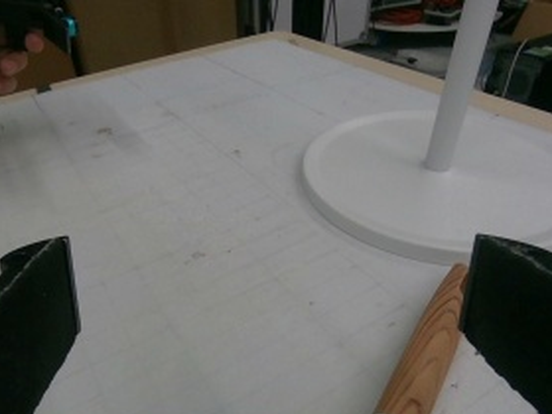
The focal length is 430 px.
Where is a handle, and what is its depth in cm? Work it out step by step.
Location: (422, 363)
Endpoints: (409, 344), (450, 364)
Apparent size = √((450 − 409)² + (364 − 344)²) = 46 px
Actual size ≈ 2.0 cm
Distance = focal length × actual size / apparent size = 430 × 2.0 / 46 = 18.7 cm
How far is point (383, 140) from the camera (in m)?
0.363
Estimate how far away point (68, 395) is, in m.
0.209
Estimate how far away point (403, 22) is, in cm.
252.2
